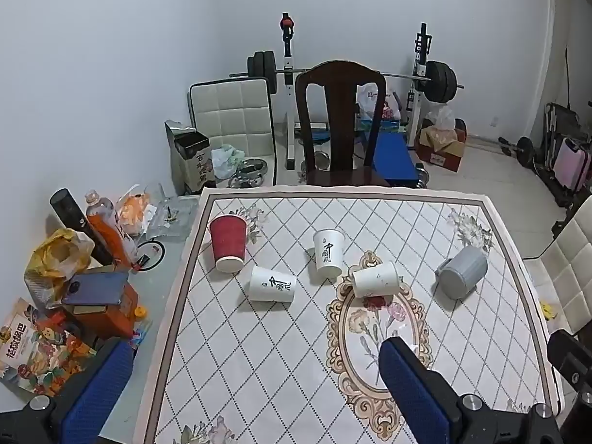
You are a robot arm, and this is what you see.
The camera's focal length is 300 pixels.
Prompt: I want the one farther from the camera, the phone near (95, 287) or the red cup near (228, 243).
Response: The red cup lies farther out.

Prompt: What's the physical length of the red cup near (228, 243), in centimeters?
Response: Roughly 13.6 cm.

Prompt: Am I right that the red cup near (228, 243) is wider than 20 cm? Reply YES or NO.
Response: NO.

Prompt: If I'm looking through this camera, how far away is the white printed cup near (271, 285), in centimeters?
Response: Maybe 57.5 cm.

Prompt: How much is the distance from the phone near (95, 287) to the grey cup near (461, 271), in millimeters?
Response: It comes to 747 mm.

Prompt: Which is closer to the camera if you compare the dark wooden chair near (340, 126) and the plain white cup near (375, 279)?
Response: It's the plain white cup.

